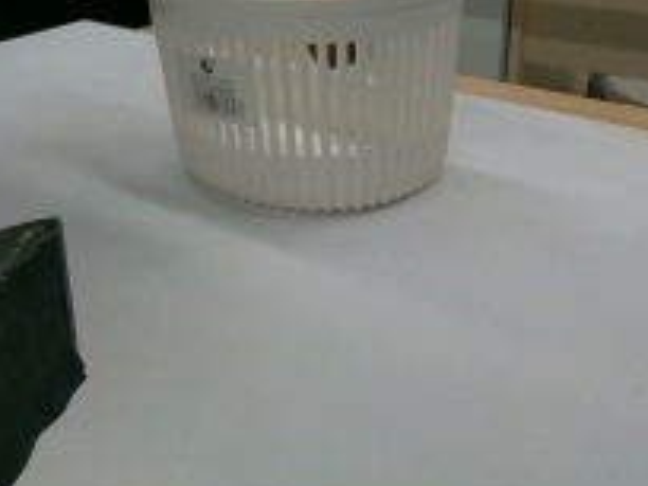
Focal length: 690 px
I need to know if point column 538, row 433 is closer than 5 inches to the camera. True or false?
False
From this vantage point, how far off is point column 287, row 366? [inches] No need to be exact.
9 inches
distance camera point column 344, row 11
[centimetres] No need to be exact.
27 centimetres
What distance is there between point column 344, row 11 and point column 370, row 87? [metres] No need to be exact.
0.04 metres
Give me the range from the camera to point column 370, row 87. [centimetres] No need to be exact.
29 centimetres
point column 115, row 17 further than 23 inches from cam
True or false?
True
